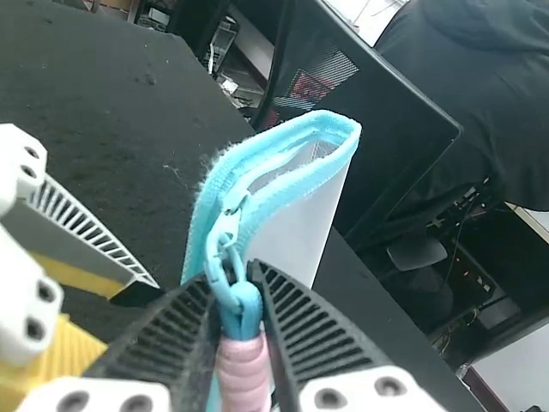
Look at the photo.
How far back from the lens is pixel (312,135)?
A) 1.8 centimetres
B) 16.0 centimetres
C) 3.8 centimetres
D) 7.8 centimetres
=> B
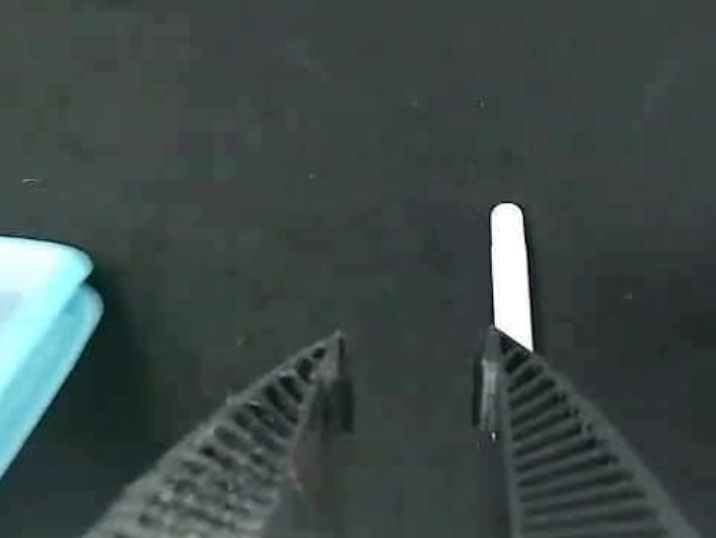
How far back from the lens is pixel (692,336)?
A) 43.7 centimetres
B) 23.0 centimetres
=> B
